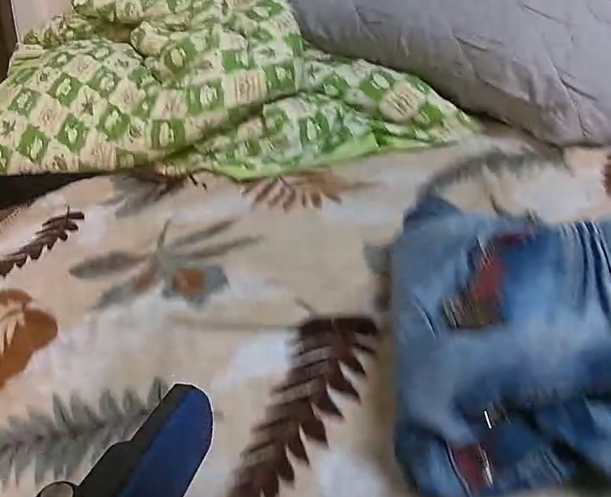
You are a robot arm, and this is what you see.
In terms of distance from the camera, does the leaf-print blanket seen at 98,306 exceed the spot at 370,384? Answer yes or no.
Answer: Yes.
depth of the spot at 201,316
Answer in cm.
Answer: Its depth is about 37.0 centimetres.
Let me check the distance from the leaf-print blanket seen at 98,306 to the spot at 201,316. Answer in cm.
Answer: approx 9.8 centimetres
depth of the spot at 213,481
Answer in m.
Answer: The spot at 213,481 sits about 0.256 metres away.
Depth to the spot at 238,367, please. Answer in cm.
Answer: Somewhere near 32.6 centimetres.
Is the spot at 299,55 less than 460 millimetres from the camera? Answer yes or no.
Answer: No.
